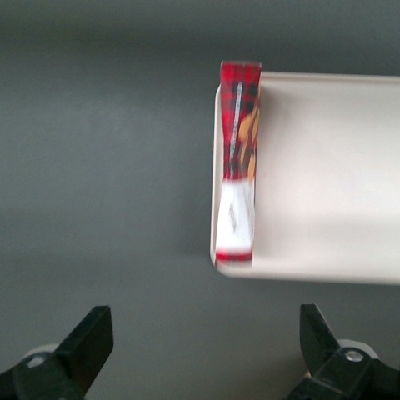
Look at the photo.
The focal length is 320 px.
finger-to-red cookie box @ <238, 163> gap ... 0.194 m.
